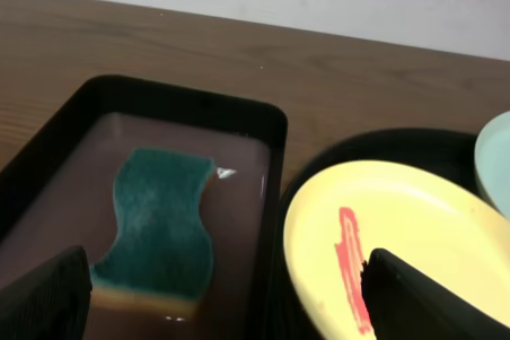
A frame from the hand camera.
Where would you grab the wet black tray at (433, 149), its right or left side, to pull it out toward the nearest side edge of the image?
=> right
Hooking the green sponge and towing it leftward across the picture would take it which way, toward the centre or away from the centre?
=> away from the centre
